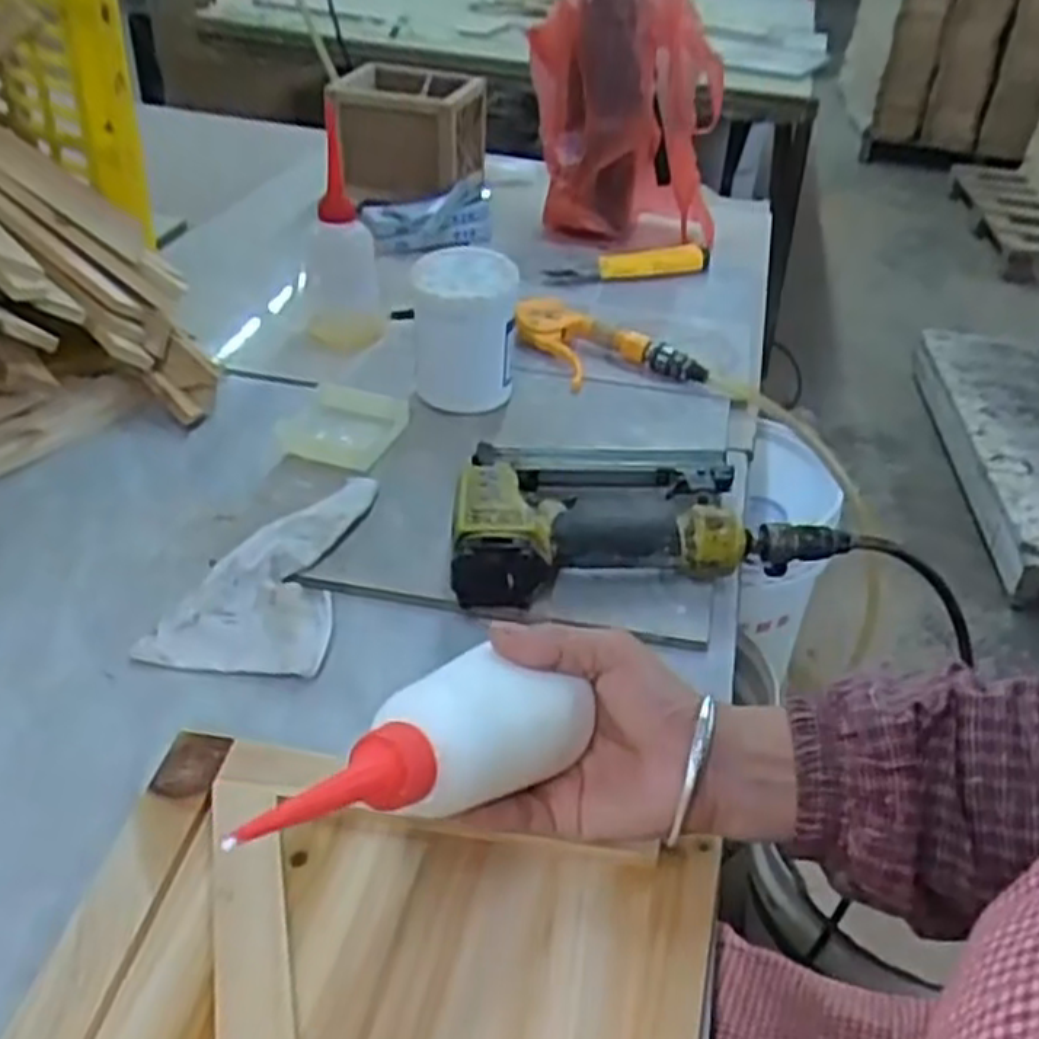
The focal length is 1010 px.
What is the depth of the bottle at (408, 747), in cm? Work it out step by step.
Endpoints: (223, 849), (572, 675)
Physical size ≈ 14.4 cm
Size in the image = sqrt((572 - 223)^2 + (849 - 675)^2) = 390 px
Distance = focal length * physical size / size in the image = 1010 * 14.4 / 390 = 37.3 cm
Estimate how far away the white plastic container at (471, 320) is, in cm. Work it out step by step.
Endpoints: (466, 245), (466, 415)
Physical size ≈ 12.6 cm
Size in the image = 415 - 245 = 170 px
Distance = focal length * physical size / size in the image = 1010 * 12.6 / 170 = 74.9 cm
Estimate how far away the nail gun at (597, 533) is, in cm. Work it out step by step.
Endpoints: (451, 538), (750, 538)
Physical size ≈ 18.7 cm
Size in the image = 750 - 451 = 299 px
Distance = focal length * physical size / size in the image = 1010 * 18.7 / 299 = 63.2 cm
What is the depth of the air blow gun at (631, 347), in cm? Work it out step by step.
Endpoints: (514, 311), (705, 384)
Physical size ≈ 16.9 cm
Size in the image = sqrt((705 - 514)^2 + (384 - 311)^2) = 204 px
Distance = focal length * physical size / size in the image = 1010 * 16.9 / 204 = 83.7 cm
